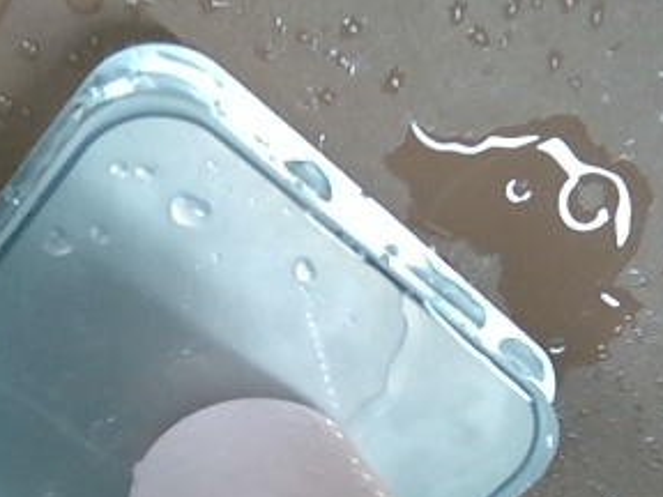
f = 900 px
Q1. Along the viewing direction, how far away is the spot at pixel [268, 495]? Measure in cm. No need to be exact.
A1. 16

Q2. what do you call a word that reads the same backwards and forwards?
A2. a palindrome

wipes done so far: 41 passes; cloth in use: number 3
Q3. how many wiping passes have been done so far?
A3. 41 passes have been done so far.

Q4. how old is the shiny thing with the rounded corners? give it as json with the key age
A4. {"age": "can't tell from the photo"}

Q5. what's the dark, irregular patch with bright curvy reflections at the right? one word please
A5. puddle

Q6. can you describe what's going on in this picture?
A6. a shiny, pale blue-grey object with rounded corners is on a brown surface, with clear drops scattered over both. a wet patch with bright reflections sits to the right. something smooth, rounded and pinkish pokes in at the bottom.

